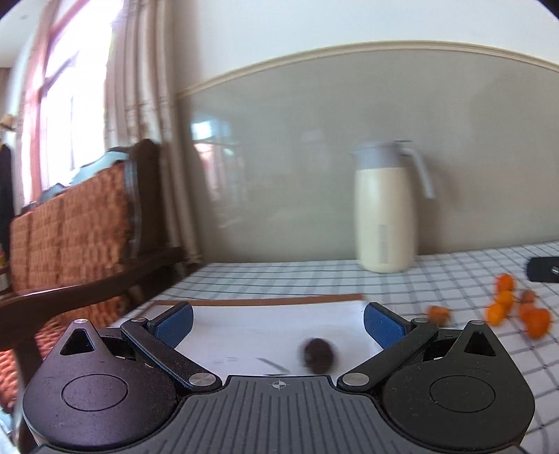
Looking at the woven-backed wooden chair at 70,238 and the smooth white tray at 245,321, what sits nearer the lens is the smooth white tray.
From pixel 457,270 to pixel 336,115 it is 469 mm.
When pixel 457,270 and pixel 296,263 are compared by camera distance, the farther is pixel 296,263.
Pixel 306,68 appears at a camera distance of 591 mm.
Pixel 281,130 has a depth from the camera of 653 mm.
